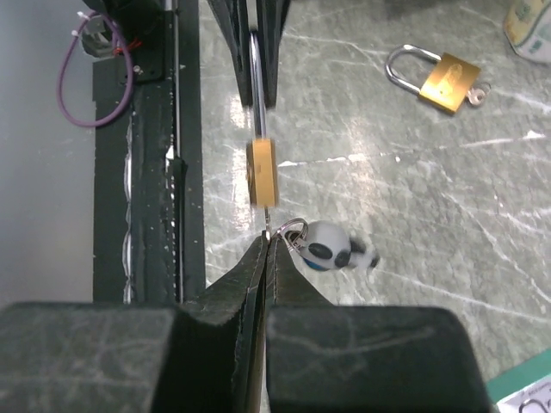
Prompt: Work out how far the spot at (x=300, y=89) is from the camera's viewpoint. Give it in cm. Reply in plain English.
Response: The spot at (x=300, y=89) sits 46.0cm from the camera.

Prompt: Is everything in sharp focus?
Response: No, parts of the picture are blurry, including the dangling black-and-white charm.

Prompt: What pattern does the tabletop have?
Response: It has a grey marble look with pale, branching veins.

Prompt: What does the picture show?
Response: Black gripper jaws hold a brass padlock and a key with a black-and-white charm over a grey marbled surface, where another open padlock lies.

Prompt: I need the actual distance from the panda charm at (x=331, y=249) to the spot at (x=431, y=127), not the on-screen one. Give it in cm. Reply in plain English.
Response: Going straight from the panda charm at (x=331, y=249) to the spot at (x=431, y=127) covers 33.7cm.

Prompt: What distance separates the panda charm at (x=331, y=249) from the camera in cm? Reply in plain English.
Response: The camera sees the panda charm at (x=331, y=249) at a depth of 15.7cm.

